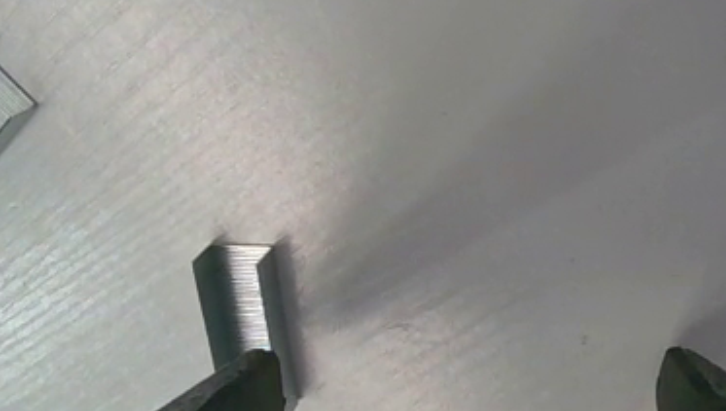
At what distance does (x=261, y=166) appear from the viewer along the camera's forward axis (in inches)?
5.90

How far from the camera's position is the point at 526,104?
0.432 feet

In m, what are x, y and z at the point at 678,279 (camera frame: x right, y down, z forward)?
(0.053, 0.012, 0.135)

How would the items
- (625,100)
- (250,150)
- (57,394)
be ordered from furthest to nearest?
(57,394) → (250,150) → (625,100)

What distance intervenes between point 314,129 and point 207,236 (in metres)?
0.03

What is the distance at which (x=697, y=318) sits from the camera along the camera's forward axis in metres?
0.14

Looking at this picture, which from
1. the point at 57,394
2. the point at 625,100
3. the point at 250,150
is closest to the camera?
the point at 625,100

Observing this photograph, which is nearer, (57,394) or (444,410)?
(444,410)

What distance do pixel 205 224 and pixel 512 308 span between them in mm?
58

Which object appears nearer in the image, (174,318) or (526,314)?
(526,314)

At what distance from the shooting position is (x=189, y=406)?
0.12 meters

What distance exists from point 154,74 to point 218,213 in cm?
2.6

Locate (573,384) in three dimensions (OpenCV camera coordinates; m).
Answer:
(0.039, 0.033, 0.149)

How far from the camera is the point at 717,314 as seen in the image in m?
0.14

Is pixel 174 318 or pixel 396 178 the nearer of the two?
pixel 396 178

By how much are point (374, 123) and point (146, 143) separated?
0.138ft

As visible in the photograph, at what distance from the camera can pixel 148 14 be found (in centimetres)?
14.5

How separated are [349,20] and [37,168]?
6.7cm

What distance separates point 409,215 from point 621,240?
3.6 cm

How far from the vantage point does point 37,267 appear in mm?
173

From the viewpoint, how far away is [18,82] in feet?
0.52

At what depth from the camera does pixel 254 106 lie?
0.15m

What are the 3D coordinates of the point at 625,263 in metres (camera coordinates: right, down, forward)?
(0.045, 0.010, 0.137)
